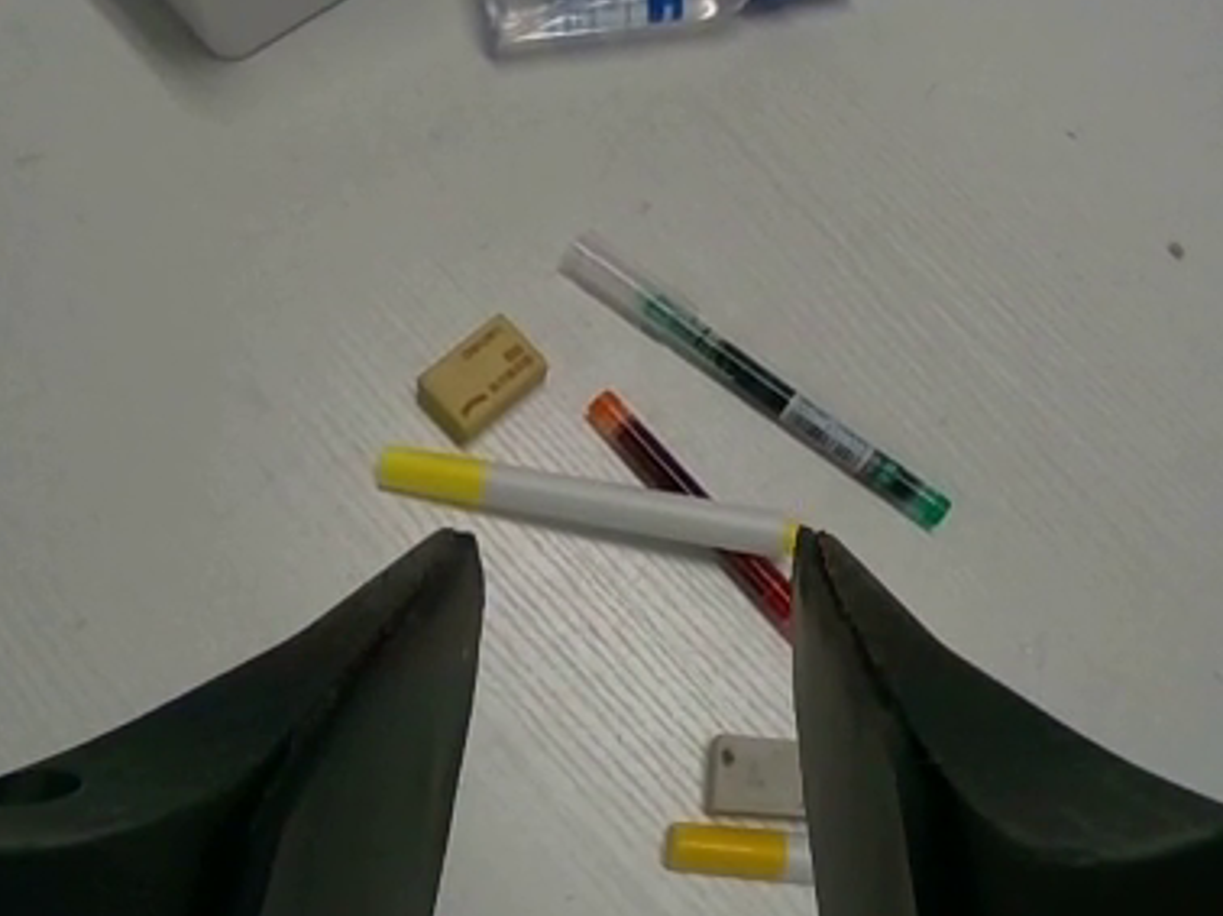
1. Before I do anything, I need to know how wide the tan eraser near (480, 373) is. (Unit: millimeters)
~25 millimeters
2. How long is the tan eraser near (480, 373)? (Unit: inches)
~1.5 inches
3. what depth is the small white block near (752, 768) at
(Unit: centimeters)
~34.8 centimeters
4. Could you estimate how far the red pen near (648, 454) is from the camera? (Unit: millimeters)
~378 millimeters
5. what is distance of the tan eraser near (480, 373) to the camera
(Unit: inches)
~14.6 inches
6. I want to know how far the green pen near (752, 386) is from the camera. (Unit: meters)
~0.391 meters
